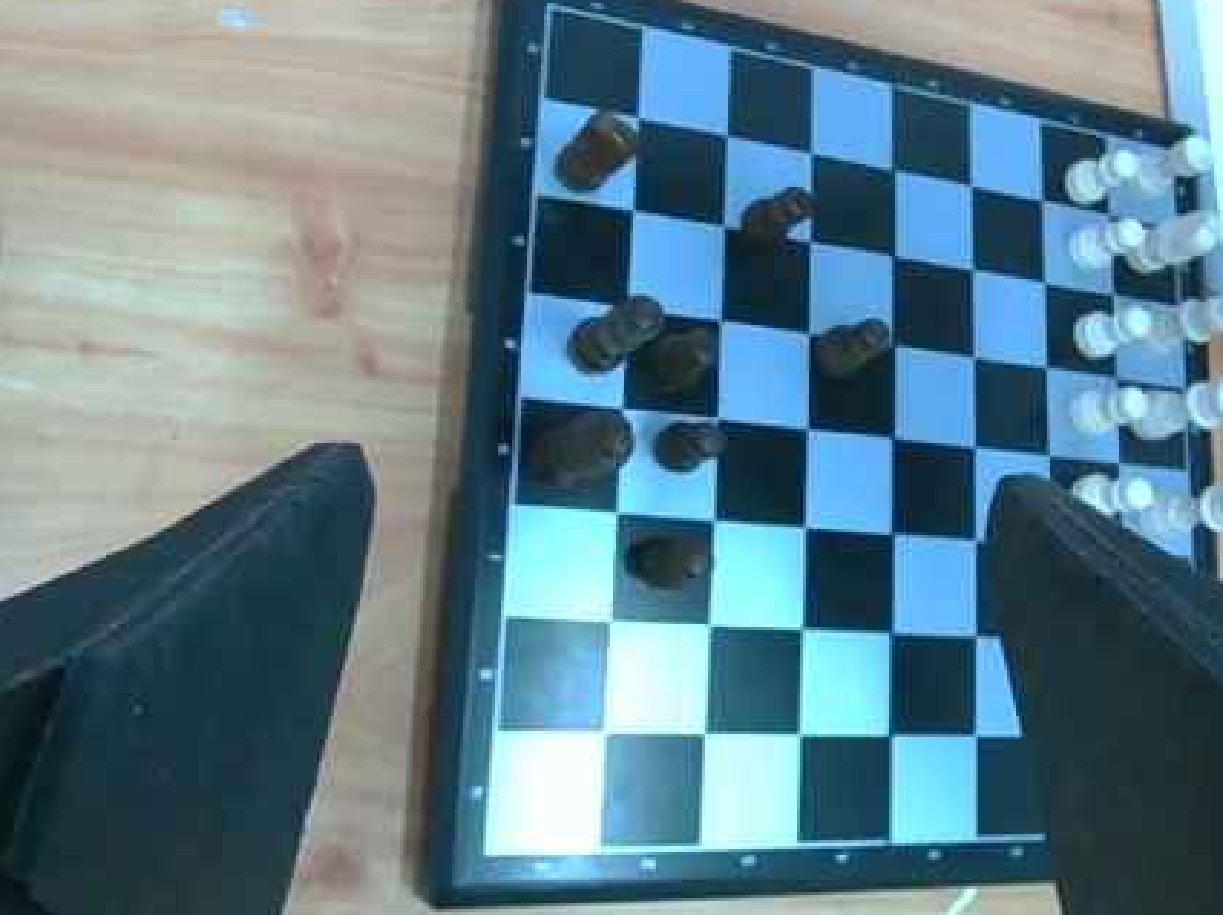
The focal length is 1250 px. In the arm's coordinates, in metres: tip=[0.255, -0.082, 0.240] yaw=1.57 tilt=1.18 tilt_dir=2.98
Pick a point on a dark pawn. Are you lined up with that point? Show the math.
Dark pawn: at (628, 323)
Spot straight below the gripper: (376, 599)
Gap right in the image ≈ 0.053 m
Gap up in the image ≈ 0.073 m
Image right, in the arm's axes = (cos(yaw), sin(yaw)) = (cos(1.57), sin(1.57)) = (0.001, 1.000)
Image up, in the arm's axes = (-sin(yaw), cos(yaw)) = (-1.000, 0.001)
Move = gap right × image right + gap up × image up = 0.053 × (0.001, 1.000) + 0.073 × (-1.000, 0.001) = (-0.073, 0.053) m
Target = tip + move = (0.255, -0.082) + (-0.073, 0.053) = (0.182, -0.029) m
Distance to move = √((-0.073)² + 0.053²) = 0.090 m
Lined up (within 0.02 m)? 0.090 ≥ 0.02, so no
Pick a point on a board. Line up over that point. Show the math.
Board: at (738, 735)
Spot straight below the gripper: (376, 599)
Gap right in the image ≈ 0.108 m
Gap up in the image ≈ -0.035 m
Image right, in the arm's axes = (cos(yaw), sin(yaw)) = (cos(1.57), sin(1.57)) = (0.001, 1.000)
Image up, in the arm's axes = (-sin(yaw), cos(yaw)) = (-1.000, 0.001)
Move = gap right × image right + gap up × image up = 0.108 × (0.001, 1.000) + (-0.035) × (-1.000, 0.001) = (0.035, 0.108) m
Target = tip + move = (0.255, -0.082) + (0.035, 0.108) = (0.290, 0.026) m
Distance to move = √(0.035² + 0.108²) = 0.114 m
Lined up to begin with (within 0.02 m)? 0.114 ≥ 0.02, so no
